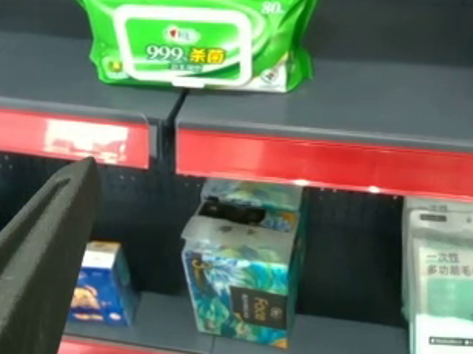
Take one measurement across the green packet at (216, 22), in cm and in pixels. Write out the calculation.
Physical size ≈ 18.3 cm
Opposite edges: (89, 17), (305, 27)
Size in pixels = √((305 - 89)² + (27 - 17)²) = 216 px
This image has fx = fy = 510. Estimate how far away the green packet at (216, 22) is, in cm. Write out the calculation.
Distance from the camera = focal length × physical size / size in pixels = 510 × 18.3 / 216 = 43.2 cm
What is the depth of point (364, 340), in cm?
72.1
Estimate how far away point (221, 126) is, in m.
0.430
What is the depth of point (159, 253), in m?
0.792
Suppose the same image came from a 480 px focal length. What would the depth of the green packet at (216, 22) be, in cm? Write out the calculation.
Distance from the camera = focal length × physical size / size in pixels = 480 × 18.3 / 216 = 40.7 cm
